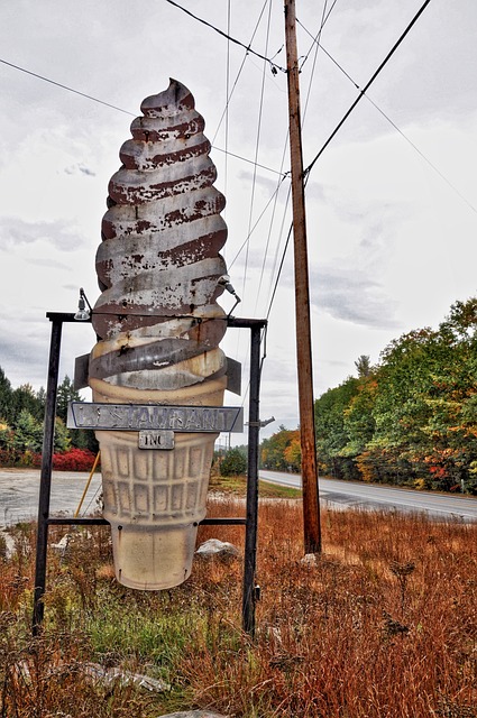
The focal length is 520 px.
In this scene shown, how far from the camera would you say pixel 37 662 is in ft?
8.58

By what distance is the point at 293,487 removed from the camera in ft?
111

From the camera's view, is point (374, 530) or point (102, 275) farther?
point (374, 530)

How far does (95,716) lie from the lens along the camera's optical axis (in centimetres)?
258

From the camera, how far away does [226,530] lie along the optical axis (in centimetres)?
980

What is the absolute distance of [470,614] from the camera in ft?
13.9

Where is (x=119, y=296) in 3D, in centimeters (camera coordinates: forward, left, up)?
(398, 91, 48)

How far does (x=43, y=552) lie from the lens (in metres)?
4.05

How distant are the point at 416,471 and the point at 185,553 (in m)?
30.7

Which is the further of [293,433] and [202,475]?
[293,433]

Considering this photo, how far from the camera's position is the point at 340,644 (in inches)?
126

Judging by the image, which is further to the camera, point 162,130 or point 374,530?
point 374,530

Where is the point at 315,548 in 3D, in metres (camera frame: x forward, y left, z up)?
(7.45, -1.11, -2.72)

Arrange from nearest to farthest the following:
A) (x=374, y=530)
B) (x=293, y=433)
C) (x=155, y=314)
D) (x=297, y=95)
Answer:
(x=155, y=314)
(x=297, y=95)
(x=374, y=530)
(x=293, y=433)

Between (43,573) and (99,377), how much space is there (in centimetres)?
161

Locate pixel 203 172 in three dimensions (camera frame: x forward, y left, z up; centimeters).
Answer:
(424, 28, 153)

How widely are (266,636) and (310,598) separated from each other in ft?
2.06

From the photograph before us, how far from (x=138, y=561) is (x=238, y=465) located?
81.3 feet

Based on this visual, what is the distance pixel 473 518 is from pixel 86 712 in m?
14.8

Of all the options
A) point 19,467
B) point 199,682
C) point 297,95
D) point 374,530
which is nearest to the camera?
point 199,682

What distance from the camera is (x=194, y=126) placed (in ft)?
14.1

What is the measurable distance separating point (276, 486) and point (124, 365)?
30.2 metres

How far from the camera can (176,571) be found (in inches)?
154
